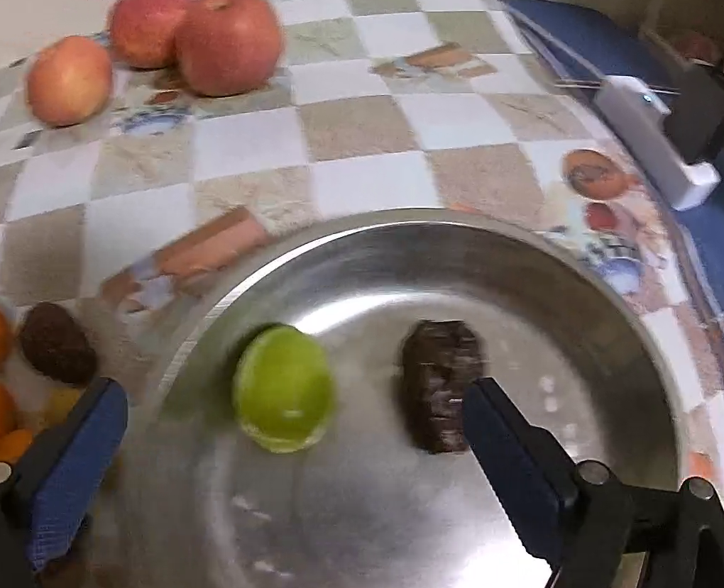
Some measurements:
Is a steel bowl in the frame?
yes
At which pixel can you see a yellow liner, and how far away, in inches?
I can't answer that: there isn't a yellow liner in the photo.
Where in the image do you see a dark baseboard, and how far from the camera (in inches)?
The camera can't see the dark baseboard from here.
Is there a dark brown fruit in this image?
yes
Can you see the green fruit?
yes
